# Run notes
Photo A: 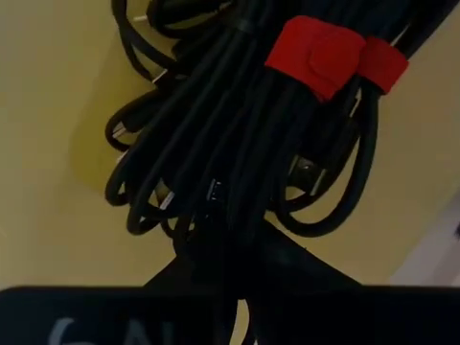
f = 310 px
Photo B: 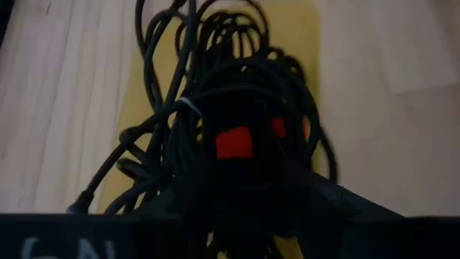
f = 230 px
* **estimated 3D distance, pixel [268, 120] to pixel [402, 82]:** 0.117 m
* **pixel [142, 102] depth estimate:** 0.242 m
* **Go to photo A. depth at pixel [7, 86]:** 0.124 m
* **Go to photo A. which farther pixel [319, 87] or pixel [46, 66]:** pixel [46, 66]
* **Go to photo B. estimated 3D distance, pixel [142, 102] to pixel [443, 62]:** 0.259 m
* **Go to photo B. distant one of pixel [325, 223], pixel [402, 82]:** pixel [402, 82]
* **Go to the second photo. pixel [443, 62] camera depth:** 0.168 m
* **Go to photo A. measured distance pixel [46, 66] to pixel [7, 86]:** 0.020 m
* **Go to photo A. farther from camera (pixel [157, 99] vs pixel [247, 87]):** pixel [157, 99]
